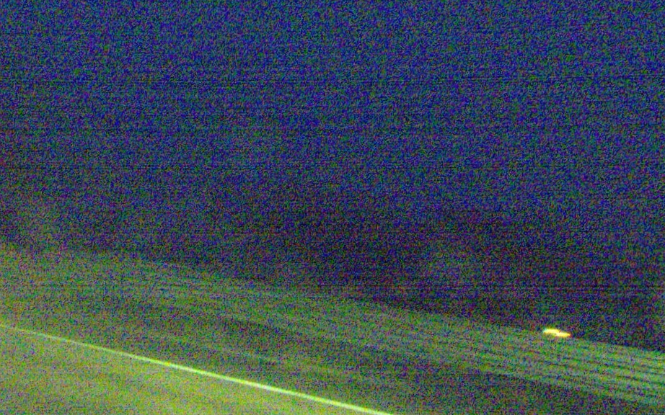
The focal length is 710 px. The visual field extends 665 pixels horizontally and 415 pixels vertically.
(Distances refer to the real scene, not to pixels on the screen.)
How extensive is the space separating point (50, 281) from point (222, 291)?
4617 mm

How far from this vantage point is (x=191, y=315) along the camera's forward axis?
14048 millimetres

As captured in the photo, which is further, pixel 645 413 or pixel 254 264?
pixel 254 264

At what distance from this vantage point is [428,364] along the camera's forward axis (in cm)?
1259

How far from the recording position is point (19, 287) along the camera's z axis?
15.9m

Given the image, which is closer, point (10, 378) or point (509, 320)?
point (10, 378)

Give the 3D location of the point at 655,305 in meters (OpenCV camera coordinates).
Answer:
(5.91, 1.80, 14.20)

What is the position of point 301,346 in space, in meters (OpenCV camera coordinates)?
(-0.57, 2.42, 12.80)

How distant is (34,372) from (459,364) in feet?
22.2

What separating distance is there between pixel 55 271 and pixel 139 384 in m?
7.75

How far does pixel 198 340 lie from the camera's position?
1343 cm

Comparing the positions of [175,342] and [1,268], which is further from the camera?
[1,268]

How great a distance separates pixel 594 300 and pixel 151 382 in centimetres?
726

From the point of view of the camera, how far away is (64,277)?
15261mm

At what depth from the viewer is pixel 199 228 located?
36.6 metres

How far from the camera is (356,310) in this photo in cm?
1255

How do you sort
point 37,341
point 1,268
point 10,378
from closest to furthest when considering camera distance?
1. point 10,378
2. point 37,341
3. point 1,268

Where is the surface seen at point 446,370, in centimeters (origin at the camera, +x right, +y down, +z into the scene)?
(195, 275, 1268)

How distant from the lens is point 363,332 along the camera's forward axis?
1244 cm

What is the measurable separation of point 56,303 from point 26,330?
3666 mm

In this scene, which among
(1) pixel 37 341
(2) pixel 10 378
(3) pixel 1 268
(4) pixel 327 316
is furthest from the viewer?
(3) pixel 1 268

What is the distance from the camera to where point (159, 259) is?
15901 millimetres

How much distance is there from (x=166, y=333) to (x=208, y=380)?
425cm
